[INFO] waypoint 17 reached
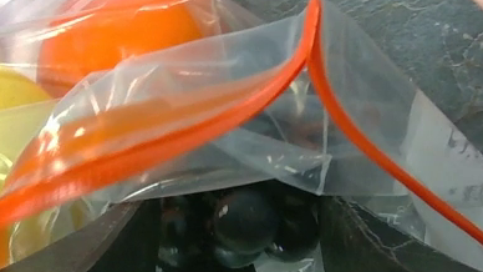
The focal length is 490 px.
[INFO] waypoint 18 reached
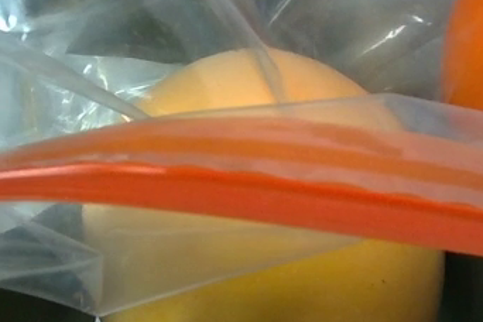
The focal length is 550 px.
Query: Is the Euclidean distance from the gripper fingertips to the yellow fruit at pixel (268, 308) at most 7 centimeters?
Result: Yes.
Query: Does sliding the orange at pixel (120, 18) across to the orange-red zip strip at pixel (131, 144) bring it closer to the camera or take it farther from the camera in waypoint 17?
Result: closer
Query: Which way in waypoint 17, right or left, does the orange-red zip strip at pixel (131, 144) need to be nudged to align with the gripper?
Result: right
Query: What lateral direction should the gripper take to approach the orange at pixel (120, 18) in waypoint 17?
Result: left
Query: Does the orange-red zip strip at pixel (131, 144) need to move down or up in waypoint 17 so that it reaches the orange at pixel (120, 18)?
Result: up
